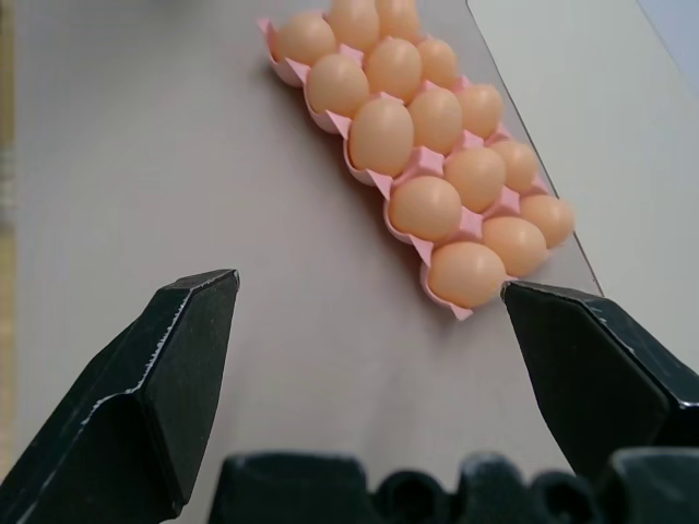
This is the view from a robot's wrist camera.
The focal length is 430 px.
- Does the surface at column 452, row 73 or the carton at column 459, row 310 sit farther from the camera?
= surface at column 452, row 73
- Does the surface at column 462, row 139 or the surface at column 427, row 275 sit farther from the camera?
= surface at column 462, row 139
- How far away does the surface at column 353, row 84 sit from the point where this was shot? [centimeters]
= 26.5
